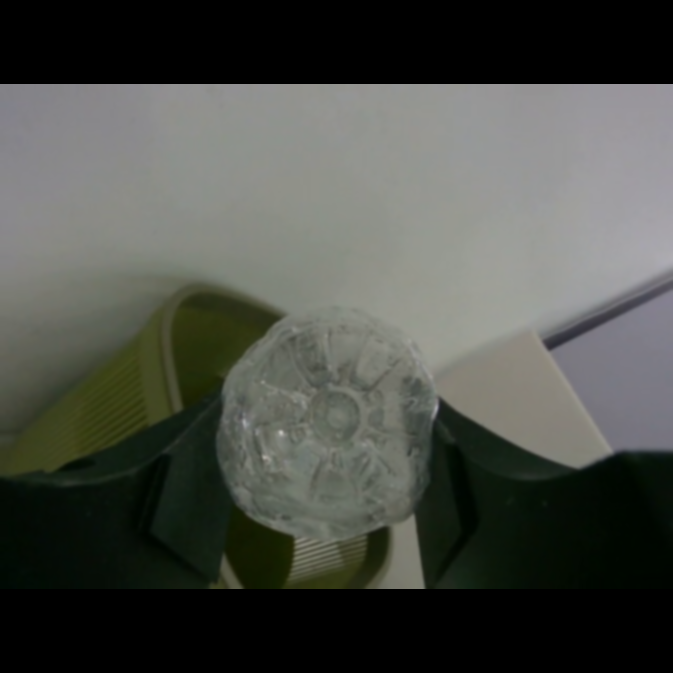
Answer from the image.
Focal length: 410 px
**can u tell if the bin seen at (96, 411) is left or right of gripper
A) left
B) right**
A

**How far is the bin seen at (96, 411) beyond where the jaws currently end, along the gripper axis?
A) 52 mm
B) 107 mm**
A

